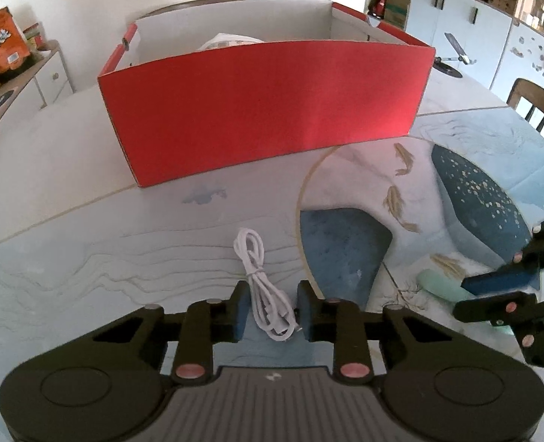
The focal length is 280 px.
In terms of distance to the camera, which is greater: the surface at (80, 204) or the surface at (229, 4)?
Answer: the surface at (229, 4)
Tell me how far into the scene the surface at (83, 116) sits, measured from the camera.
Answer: 314 millimeters
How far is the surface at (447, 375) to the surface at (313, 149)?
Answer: 227 millimeters
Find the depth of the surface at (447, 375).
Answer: 49 millimeters
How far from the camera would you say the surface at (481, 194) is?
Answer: 226 millimeters
